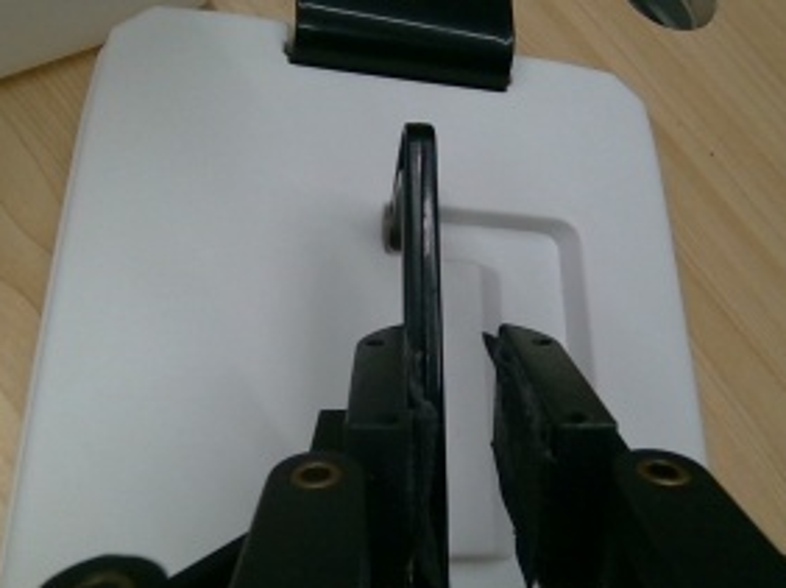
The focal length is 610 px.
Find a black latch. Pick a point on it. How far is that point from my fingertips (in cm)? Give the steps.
Where the fingertips would meet: pixel (451, 369), depth ~ 11.2 cm
Black latch: pixel (399, 37), depth ~ 18.9 cm
Ahead = object depth - fingertip depth = 18.9 - 11.2 = 7.7 cm
Right of the fingertips ~ -1.0 cm
Down from the fingertips ~ -9.9 cm
Total distance = sqrt(ahead**2 + right**2 + down**2) = sqrt(7.7**2 + (-1.0)**2 + (-9.9)**2) = 12.6 cm
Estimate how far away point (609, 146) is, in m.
0.212
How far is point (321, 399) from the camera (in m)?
0.164
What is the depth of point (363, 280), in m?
0.177
